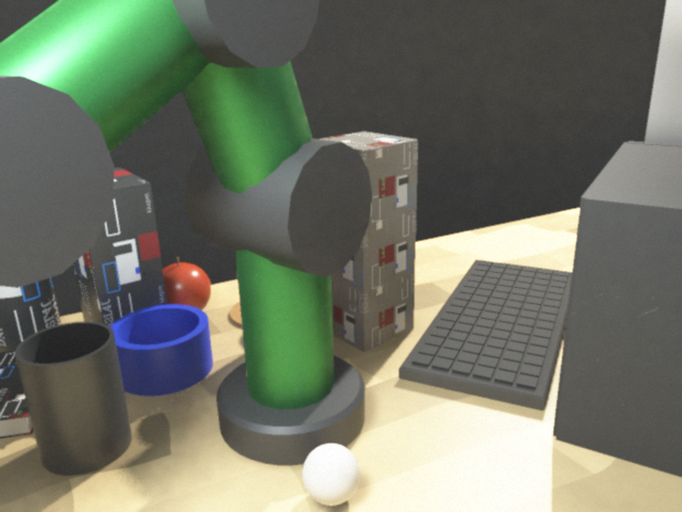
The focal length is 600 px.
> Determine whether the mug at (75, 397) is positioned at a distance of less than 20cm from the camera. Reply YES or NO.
NO
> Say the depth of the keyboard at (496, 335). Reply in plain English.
The keyboard at (496, 335) lies at roughly 59.8cm from the camera.
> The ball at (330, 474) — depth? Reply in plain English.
From the viewpoint of this photo, the ball at (330, 474) is 39.3cm away.
